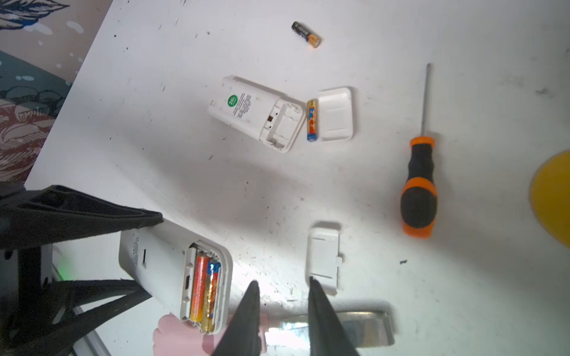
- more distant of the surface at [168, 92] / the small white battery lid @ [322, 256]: surface at [168, 92]
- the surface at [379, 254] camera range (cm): 19
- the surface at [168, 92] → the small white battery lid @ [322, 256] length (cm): 33
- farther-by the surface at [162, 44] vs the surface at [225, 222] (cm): 10
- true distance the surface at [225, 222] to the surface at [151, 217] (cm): 10
